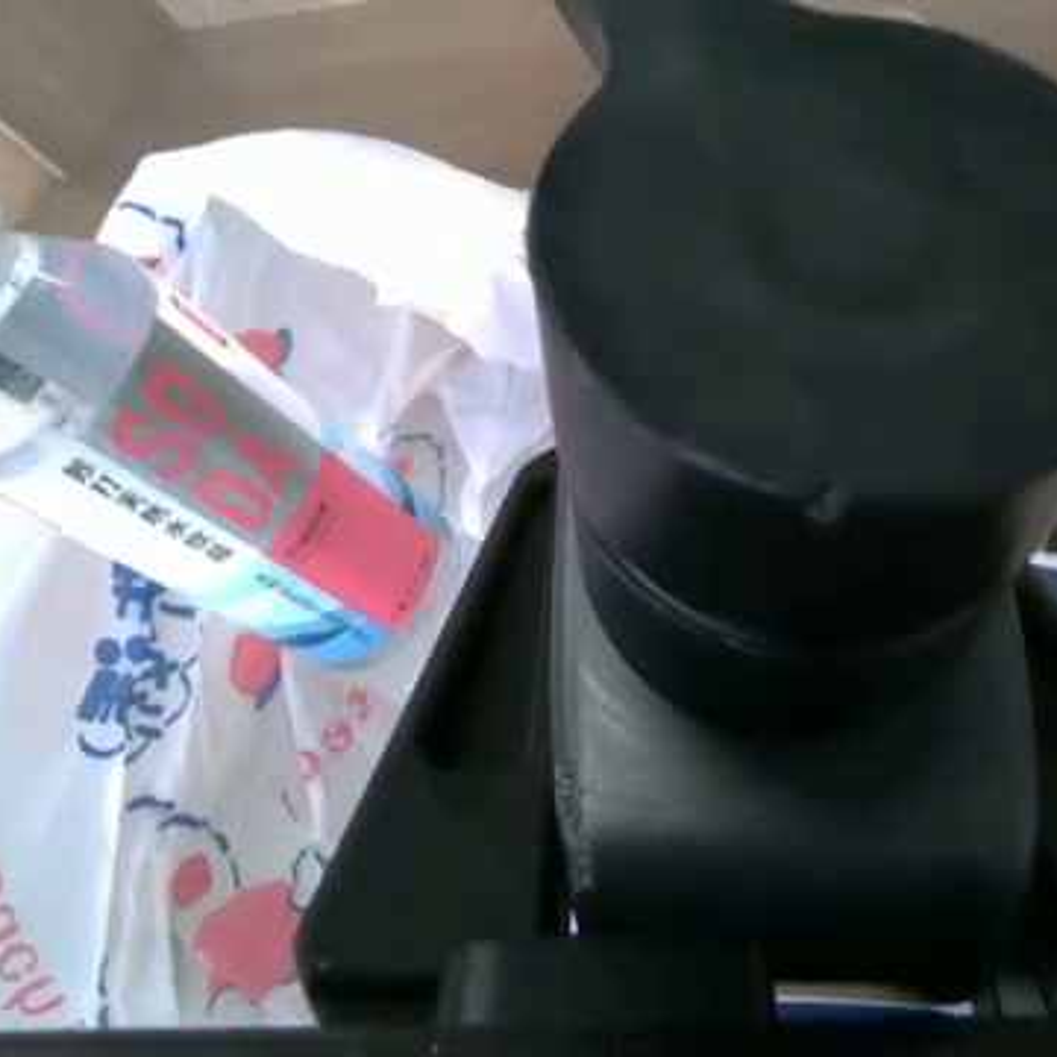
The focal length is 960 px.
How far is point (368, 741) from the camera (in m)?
0.313
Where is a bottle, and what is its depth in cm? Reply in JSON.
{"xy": [92, 400], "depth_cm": 18.5}
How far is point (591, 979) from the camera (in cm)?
6.1
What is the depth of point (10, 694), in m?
0.287
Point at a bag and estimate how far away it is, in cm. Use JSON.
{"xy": [24, 855], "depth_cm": 28.7}
